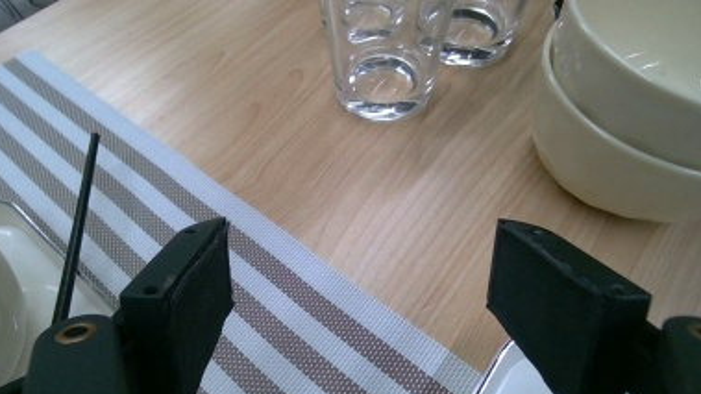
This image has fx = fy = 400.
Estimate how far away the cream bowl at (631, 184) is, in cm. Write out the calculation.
Actual span ≈ 8.5 cm
Opposite edges: (536, 89), (683, 219)
Span in pixels = √((683 - 536)² + (219 - 89)²) = 196 px
Depth = focal length · actual span / span in pixels = 400 · 8.5 / 196 = 17.3 cm
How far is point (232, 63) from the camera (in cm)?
29.6
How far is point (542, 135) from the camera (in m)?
0.197
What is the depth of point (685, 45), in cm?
20.1
